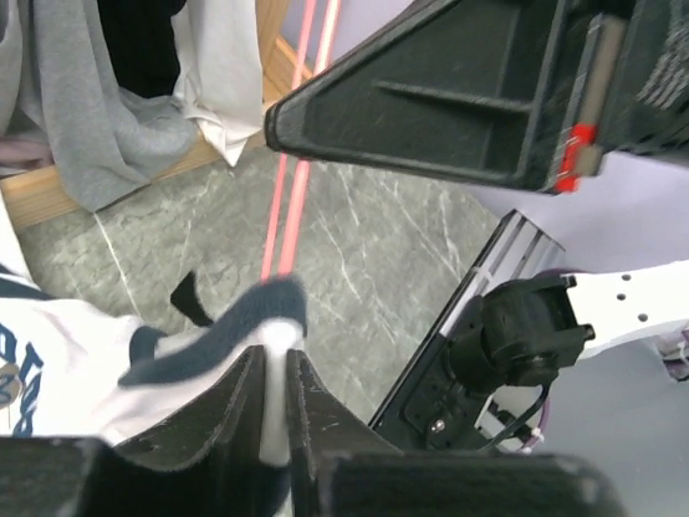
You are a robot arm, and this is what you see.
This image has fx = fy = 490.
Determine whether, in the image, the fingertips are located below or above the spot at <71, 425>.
In the image, the fingertips are above the spot at <71, 425>.
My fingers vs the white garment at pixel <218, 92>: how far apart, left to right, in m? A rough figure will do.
That's 0.07 m to the left.
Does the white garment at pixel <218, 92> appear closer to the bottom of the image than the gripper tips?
No.
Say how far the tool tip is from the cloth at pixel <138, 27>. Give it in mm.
I estimate 369 mm.
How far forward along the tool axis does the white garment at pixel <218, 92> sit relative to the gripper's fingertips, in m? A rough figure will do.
Roughly 0.35 m ahead of the tips.
